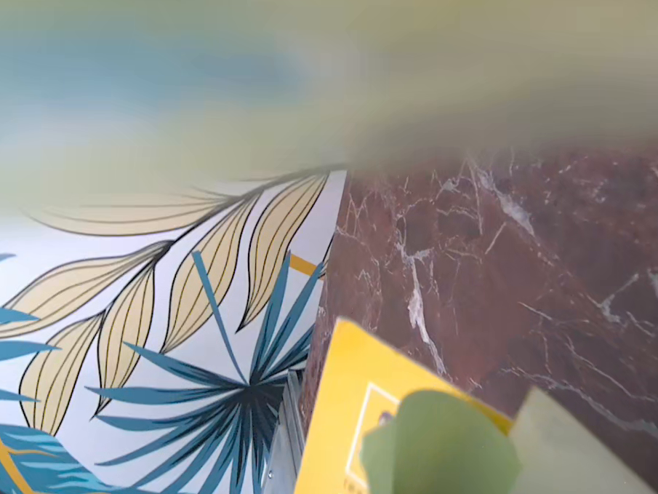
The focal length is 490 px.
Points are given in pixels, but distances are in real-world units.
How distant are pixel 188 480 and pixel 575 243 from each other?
677mm

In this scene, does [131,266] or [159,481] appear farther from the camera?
[159,481]

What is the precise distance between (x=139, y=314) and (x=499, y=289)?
476 mm

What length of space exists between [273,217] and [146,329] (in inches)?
7.75

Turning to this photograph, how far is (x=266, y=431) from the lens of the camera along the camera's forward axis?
713mm

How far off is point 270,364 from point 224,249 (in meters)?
0.168

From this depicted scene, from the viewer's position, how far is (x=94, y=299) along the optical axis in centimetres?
58.5

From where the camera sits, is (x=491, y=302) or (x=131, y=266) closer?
(x=491, y=302)

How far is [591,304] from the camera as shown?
0.184m

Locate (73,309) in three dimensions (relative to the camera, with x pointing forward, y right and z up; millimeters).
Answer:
(584, -282, -66)

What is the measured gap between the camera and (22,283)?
1.843 feet

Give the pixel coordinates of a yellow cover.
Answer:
[342,409]

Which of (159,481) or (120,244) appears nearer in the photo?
(120,244)

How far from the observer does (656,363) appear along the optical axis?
153mm

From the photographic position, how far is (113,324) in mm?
601

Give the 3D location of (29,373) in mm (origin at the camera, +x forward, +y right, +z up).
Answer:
(604, -340, -136)

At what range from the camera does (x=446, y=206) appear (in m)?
0.305

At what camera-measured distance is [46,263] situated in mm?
557
